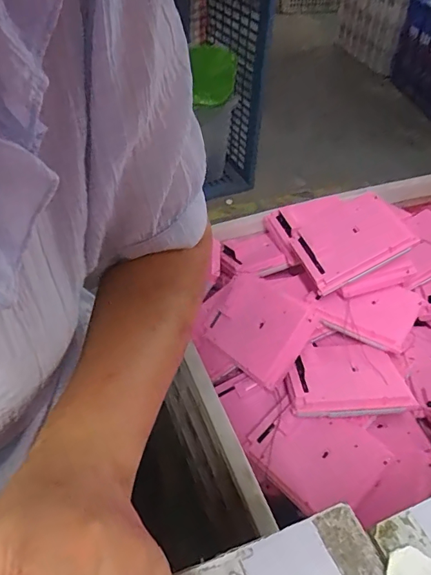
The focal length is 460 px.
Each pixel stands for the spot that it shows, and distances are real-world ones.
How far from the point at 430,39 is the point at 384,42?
404 millimetres

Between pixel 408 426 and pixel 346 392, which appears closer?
pixel 346 392

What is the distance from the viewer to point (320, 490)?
1.909 feet

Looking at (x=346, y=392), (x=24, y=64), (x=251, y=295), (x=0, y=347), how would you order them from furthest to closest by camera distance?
1. (x=251, y=295)
2. (x=346, y=392)
3. (x=0, y=347)
4. (x=24, y=64)

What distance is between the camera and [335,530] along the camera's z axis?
10.92 inches

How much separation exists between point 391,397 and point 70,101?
542mm

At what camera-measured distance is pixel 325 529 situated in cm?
27.8

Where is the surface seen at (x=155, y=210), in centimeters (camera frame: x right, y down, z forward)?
(-3.8, -4.8, 28.8)

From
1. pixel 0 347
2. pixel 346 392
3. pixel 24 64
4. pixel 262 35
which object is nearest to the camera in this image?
pixel 24 64

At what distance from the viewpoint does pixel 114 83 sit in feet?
0.719

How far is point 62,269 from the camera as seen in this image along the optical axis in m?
0.262

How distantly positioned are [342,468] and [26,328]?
0.489 m

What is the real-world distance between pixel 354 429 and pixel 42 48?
58.1 centimetres

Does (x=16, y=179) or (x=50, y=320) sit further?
(x=50, y=320)

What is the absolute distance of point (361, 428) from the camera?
0.623 m

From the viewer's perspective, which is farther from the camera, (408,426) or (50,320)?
(408,426)

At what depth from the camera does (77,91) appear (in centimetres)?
21.6

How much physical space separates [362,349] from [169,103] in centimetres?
51.5

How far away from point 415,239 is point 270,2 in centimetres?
98.3

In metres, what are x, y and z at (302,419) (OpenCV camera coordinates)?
(0.121, 0.183, 0.632)

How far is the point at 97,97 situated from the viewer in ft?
0.728

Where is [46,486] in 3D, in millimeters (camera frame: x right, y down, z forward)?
(-69, 82, 187)

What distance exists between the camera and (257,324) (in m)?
0.683
